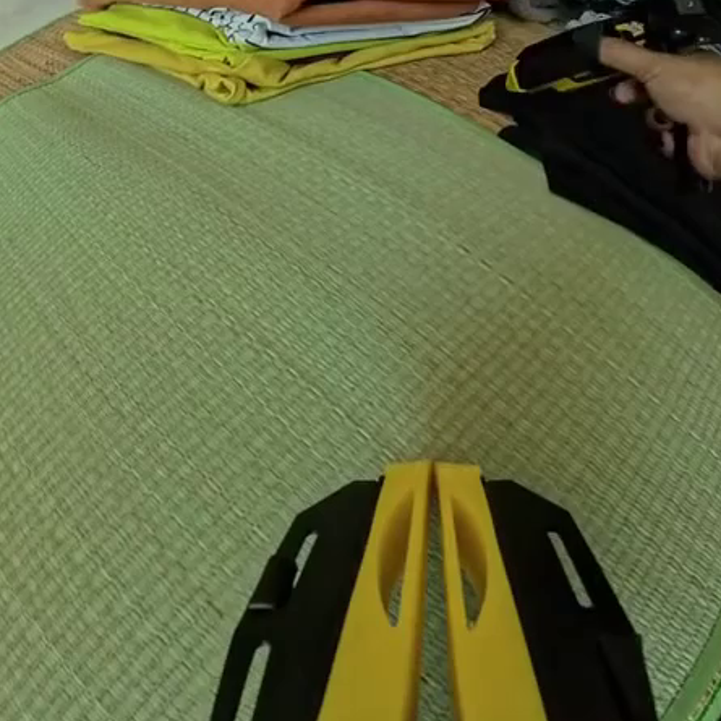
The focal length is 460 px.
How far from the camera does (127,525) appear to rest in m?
0.160

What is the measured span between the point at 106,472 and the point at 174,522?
39 mm

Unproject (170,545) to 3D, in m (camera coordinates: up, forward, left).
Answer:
(-0.065, 0.156, 0.074)

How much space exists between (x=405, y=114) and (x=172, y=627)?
36.9cm

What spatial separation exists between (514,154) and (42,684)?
1.366 ft

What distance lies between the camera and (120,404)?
0.189 meters

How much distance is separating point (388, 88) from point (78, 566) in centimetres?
40.3

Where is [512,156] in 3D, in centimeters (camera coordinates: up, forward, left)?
(16.1, 32.9, -10.8)

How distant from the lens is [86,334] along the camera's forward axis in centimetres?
21.0

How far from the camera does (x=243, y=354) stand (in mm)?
206

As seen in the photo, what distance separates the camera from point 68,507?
0.531 ft

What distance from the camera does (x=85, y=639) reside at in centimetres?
13.3

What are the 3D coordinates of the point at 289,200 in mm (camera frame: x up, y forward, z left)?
(95, 270, 43)

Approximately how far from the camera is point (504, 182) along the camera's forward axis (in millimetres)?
305

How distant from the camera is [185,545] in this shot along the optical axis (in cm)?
15.7

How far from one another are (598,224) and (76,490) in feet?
1.117

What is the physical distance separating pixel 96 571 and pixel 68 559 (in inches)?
0.56

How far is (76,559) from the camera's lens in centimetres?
15.0
